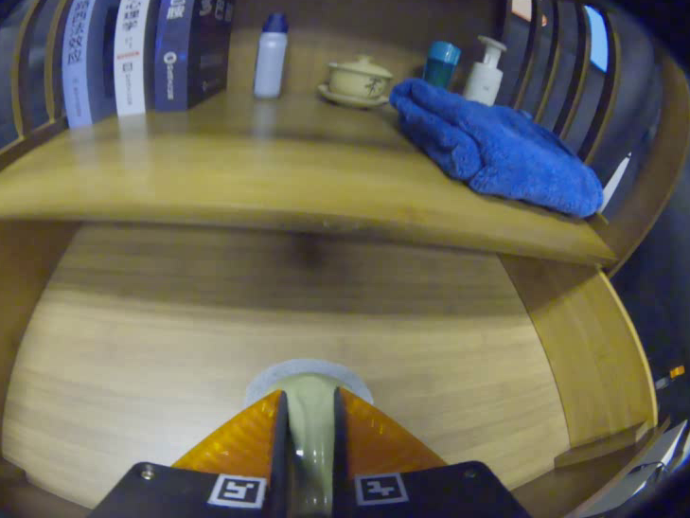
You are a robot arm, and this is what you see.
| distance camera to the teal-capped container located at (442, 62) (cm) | 29.7 |
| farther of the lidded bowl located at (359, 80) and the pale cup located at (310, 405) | lidded bowl |
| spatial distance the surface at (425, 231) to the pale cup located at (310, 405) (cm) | 11.1 |
